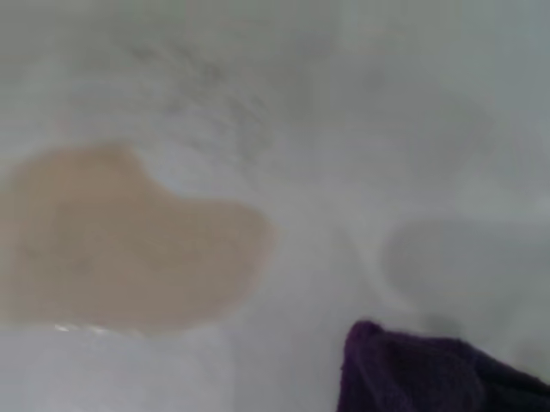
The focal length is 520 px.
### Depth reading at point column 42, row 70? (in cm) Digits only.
22.8

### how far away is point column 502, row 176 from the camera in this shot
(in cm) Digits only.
23.4

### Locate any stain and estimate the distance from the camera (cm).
column 121, row 241, 21.3 cm

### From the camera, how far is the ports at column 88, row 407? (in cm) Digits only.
not found

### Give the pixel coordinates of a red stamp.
red stamp not found

